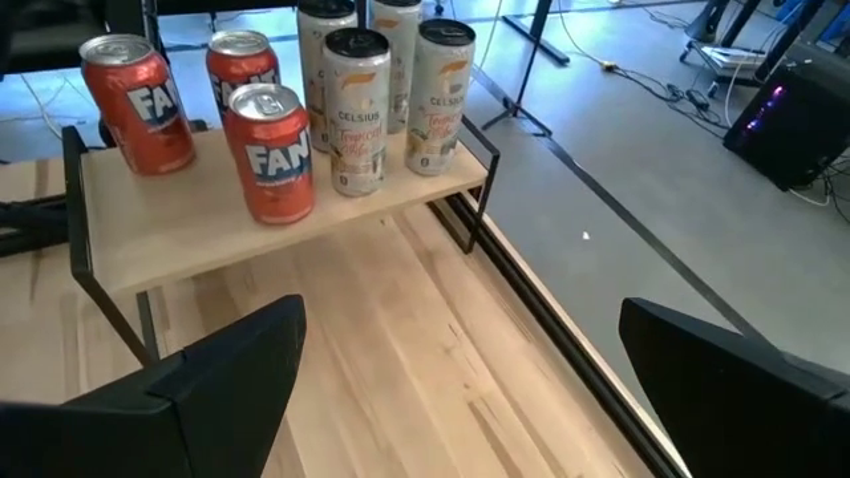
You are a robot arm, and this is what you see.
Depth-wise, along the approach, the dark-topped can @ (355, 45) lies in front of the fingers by 29.2 cm.
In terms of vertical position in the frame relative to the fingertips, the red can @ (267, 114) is further up.
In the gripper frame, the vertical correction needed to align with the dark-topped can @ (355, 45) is 8.1 cm up.
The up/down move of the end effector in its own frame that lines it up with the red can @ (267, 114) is 3.0 cm up.
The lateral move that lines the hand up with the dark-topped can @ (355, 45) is 7.5 cm to the left.
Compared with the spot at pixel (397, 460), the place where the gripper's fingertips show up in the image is higher.
